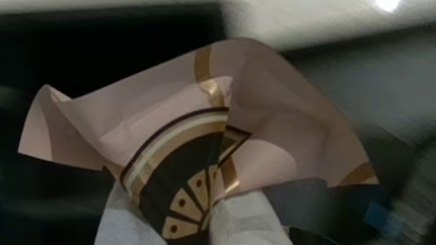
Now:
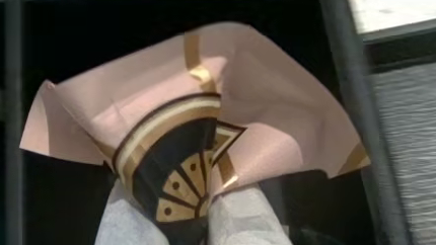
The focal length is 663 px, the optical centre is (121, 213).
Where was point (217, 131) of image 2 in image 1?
moved
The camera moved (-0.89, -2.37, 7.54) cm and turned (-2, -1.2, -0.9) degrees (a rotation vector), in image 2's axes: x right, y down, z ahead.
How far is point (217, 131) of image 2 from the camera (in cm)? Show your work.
In image 1: it moved, so can't triangulate
Estimated depth ~ 11.7 cm
